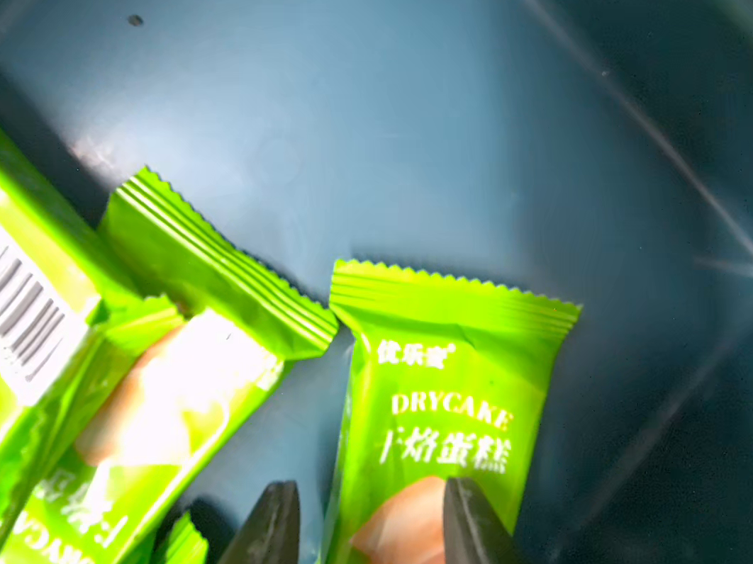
Query: What lateral and vertical jog brings the TCP onto the line toward the drawer at (381, 42) in cm? Reply in plain English.
Result: Adjust 0 centimetres to the left and 8 centimetres up.
Query: I need the approach-axis distance from the fingertips to the drawer at (381, 42). (in cm) Reply in plain English.
Result: 6 centimetres from the fingertips.
